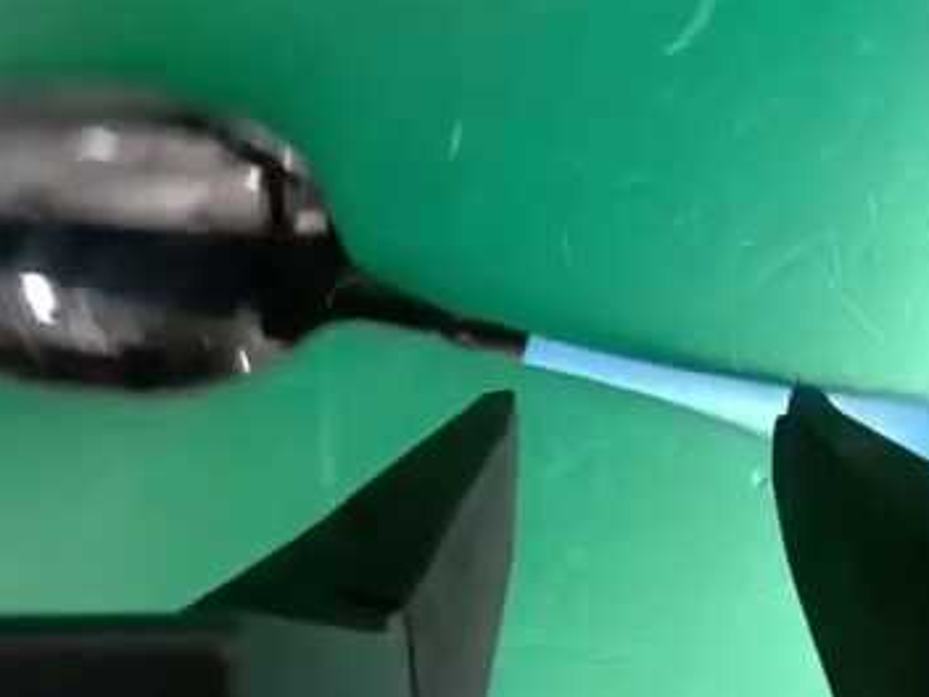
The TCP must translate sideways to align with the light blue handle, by 0.02 metres right.
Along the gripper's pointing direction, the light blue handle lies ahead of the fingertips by 0.05 metres.
